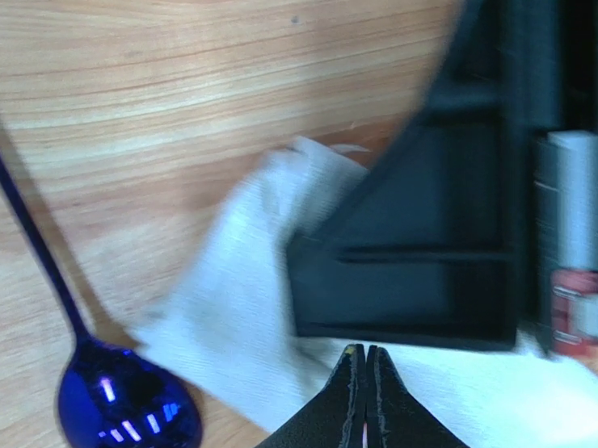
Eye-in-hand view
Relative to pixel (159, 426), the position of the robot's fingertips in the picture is higher.
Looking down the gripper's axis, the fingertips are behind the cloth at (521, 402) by 2.2 cm.
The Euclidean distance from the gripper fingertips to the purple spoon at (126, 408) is 7.9 cm.
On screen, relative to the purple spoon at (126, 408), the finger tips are higher.
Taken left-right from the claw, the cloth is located 6.2 cm right.
